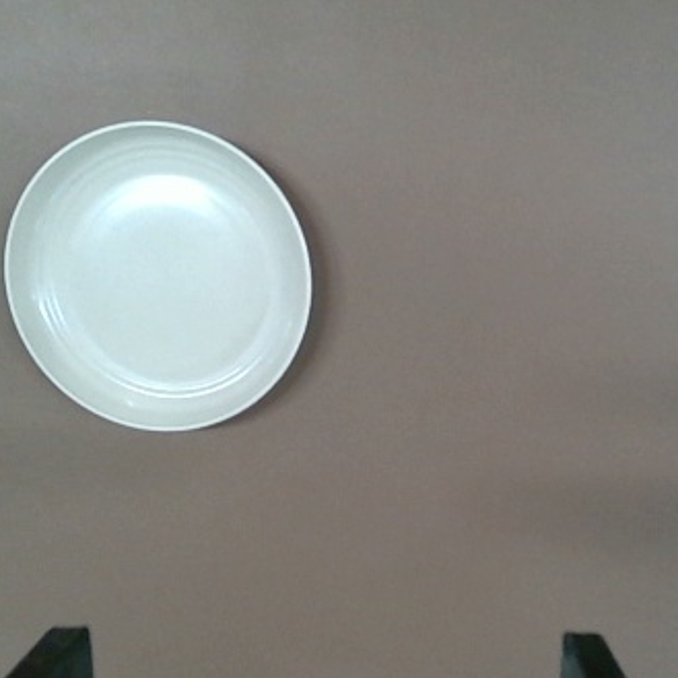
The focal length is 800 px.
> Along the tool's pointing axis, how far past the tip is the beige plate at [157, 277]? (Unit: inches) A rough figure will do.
15 inches.
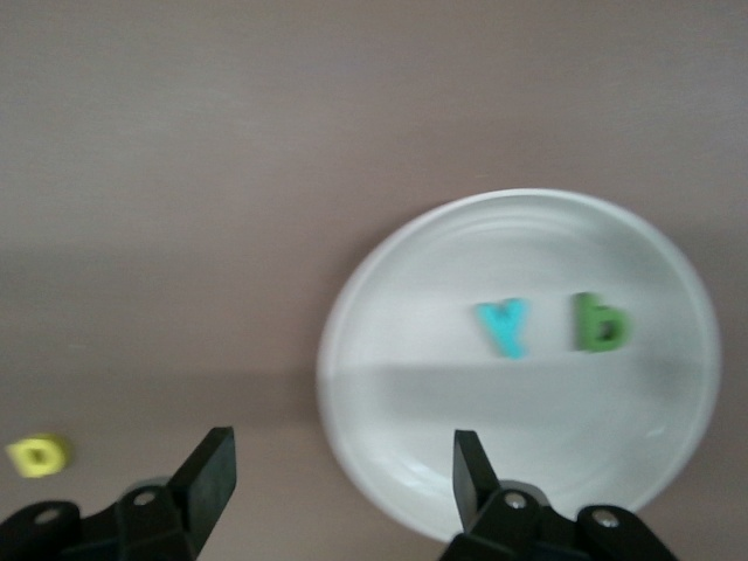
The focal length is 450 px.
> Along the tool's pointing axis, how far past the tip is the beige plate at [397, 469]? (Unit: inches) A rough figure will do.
3 inches.
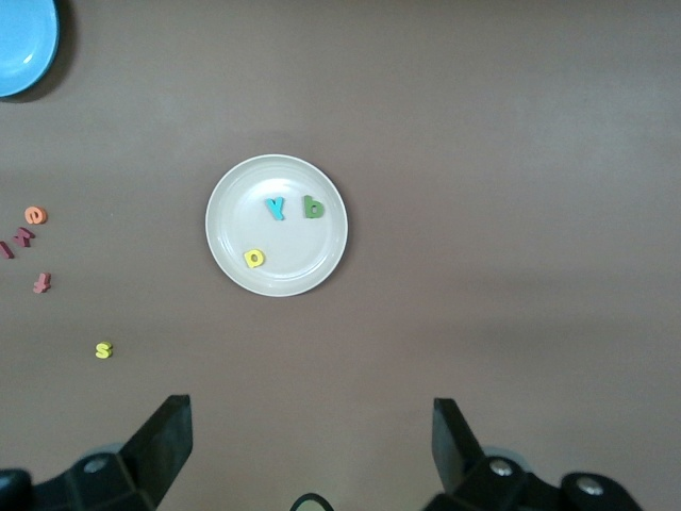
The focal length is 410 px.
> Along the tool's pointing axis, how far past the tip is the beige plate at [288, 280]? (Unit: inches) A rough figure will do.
17 inches.
